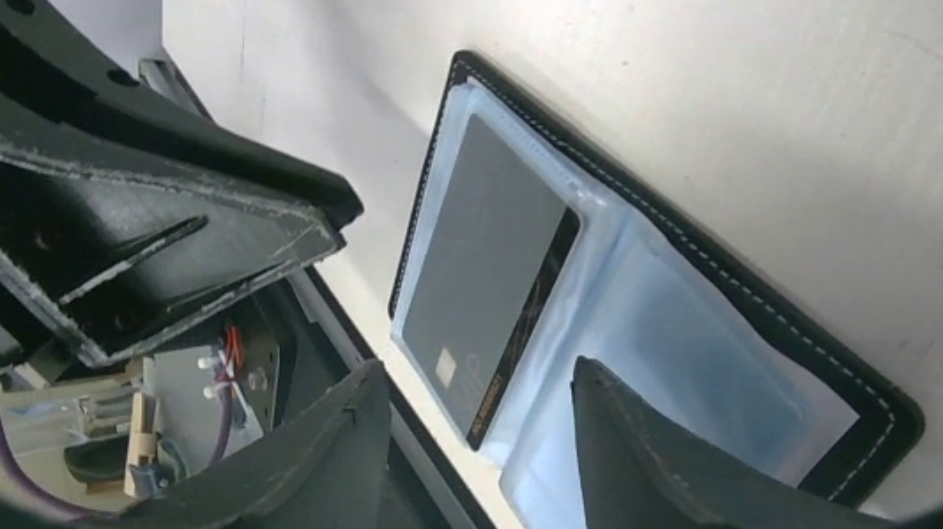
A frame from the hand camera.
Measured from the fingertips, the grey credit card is 5cm away.
